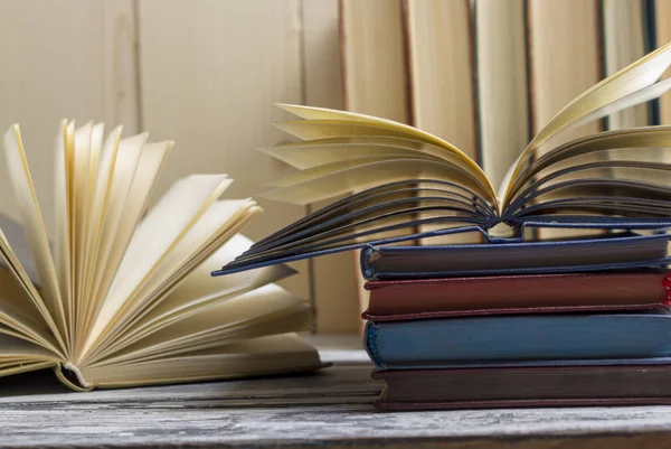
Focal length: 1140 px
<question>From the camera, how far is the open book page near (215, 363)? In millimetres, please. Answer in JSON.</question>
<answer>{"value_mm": 616}</answer>
